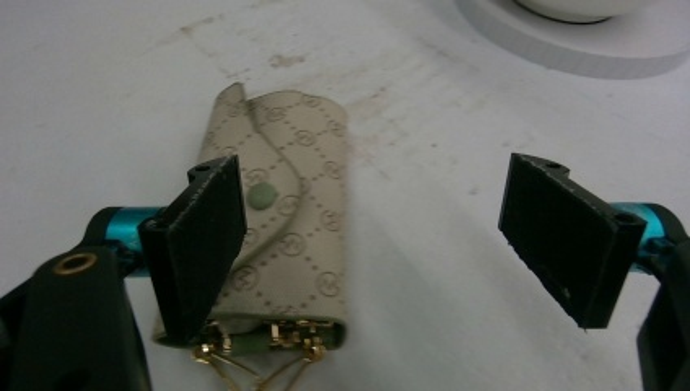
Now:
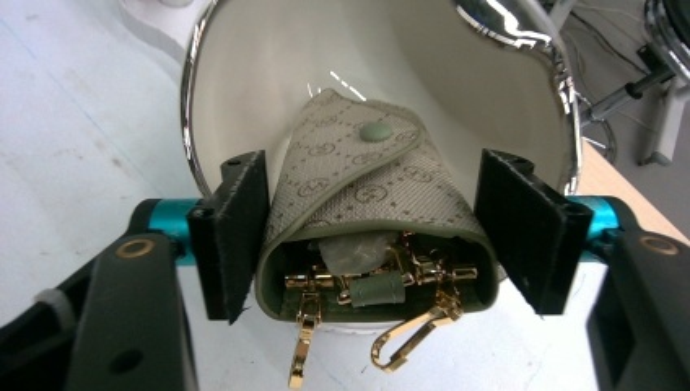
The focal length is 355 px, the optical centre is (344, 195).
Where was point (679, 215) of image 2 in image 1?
out of view
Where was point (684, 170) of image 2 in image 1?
out of view
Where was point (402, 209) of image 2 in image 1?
moved
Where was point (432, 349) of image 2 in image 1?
[670, 92]
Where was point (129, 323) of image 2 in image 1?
on the gripper
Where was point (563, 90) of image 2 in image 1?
out of view
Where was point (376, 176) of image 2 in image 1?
moved
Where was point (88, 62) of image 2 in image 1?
out of view
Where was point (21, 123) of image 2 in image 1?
out of view
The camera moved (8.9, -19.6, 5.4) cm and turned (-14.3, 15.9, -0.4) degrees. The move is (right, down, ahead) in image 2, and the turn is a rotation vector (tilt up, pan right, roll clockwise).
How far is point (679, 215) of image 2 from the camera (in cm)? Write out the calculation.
In image 1: out of view, so can't triangulate
Depth ≈ 122.3 cm
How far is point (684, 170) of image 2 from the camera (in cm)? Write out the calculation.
In image 1: out of view, so can't triangulate
Depth ≈ 131.3 cm
